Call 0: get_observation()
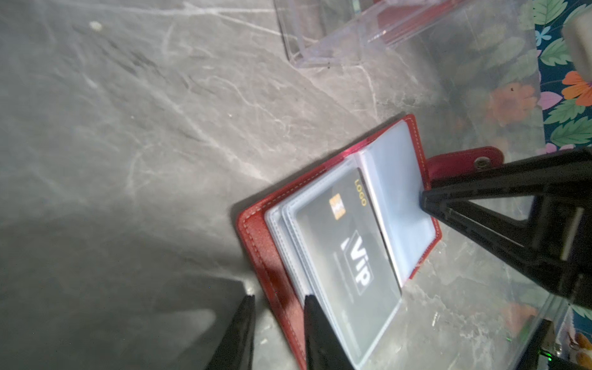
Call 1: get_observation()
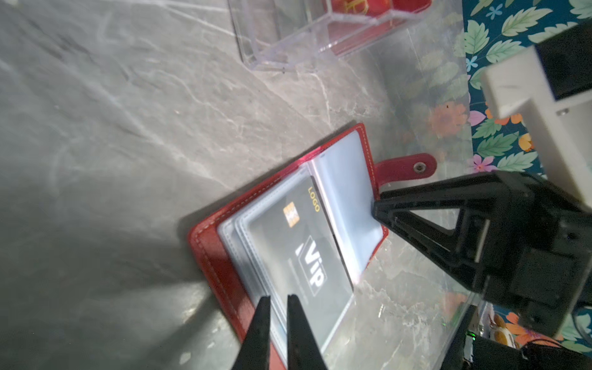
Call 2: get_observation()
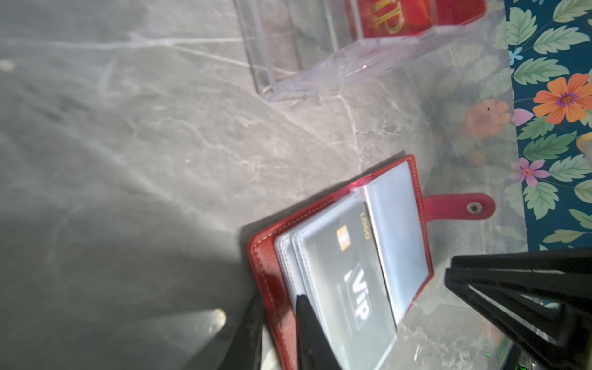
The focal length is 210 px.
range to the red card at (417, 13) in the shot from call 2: 105 mm.
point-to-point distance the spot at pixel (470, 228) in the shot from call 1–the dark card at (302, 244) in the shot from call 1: 107 mm.
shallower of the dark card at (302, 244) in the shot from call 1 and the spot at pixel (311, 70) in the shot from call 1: The dark card at (302, 244) in the shot from call 1.
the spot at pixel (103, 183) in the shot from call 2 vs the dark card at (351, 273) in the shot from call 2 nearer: The spot at pixel (103, 183) in the shot from call 2.
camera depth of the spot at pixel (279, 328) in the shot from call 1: 116 mm.
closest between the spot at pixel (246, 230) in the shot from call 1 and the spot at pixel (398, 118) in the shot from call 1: The spot at pixel (246, 230) in the shot from call 1.
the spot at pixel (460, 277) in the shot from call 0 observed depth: 222 mm.
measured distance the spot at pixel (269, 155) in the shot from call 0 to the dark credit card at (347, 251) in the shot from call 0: 65 mm.
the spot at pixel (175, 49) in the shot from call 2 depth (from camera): 83 mm.
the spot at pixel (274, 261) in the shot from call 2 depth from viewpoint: 100 mm.
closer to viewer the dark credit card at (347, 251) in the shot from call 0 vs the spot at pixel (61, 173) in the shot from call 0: The spot at pixel (61, 173) in the shot from call 0.
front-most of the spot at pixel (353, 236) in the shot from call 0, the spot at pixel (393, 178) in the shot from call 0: The spot at pixel (353, 236) in the shot from call 0.
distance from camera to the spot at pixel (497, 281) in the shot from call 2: 158 mm.
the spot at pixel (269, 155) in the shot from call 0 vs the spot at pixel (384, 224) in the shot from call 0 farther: The spot at pixel (384, 224) in the shot from call 0.
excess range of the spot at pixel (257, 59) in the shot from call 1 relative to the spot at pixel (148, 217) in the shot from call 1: 34 mm.
